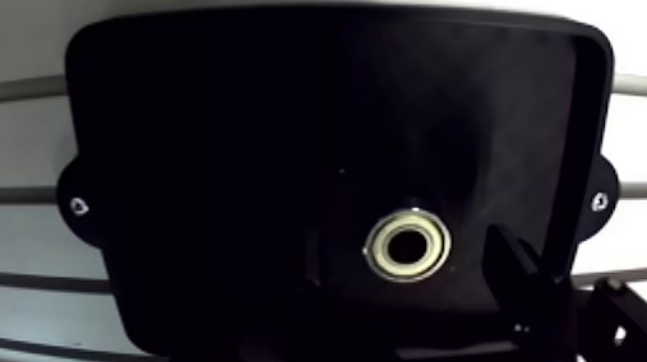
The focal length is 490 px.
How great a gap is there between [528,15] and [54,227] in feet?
0.724

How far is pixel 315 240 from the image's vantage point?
19.7 centimetres

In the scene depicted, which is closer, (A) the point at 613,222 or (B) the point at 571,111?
(B) the point at 571,111

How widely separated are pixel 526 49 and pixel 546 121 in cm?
3.1

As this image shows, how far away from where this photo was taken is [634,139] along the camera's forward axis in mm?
186

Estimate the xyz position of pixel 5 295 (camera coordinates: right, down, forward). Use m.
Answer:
(-0.175, 0.062, 0.224)

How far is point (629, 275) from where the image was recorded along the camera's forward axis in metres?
0.221

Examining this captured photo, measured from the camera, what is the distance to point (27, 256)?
0.695ft

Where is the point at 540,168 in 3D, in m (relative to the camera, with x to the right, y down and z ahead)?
(0.089, -0.005, 0.187)

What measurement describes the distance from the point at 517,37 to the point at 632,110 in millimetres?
69

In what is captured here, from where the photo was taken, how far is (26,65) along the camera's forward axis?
0.172 metres

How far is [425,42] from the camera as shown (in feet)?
0.543

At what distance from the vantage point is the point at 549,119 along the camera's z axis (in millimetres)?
178

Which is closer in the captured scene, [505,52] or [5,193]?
[505,52]

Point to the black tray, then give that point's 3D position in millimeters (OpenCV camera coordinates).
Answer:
(206, 166), at (-45, -6, 186)

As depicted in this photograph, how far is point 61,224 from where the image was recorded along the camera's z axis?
20.4 centimetres

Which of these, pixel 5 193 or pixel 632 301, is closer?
pixel 632 301

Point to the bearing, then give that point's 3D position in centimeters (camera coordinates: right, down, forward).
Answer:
(409, 245), at (3.5, 2.6, 19.5)

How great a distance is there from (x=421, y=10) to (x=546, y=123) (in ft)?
0.223
